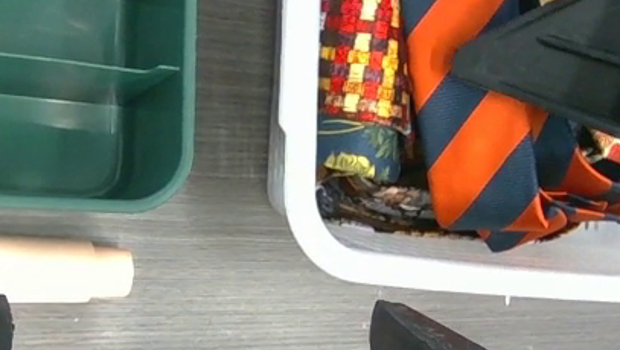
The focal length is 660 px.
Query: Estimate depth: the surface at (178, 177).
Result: Around 27.3 cm.
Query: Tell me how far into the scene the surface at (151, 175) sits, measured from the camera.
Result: 30.2 cm from the camera.
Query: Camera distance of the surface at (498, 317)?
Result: That's 46.0 cm.
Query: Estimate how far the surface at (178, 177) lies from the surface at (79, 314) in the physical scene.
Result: It comes to 10.8 cm.
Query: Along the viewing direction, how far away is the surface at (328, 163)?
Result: 30.6 cm.
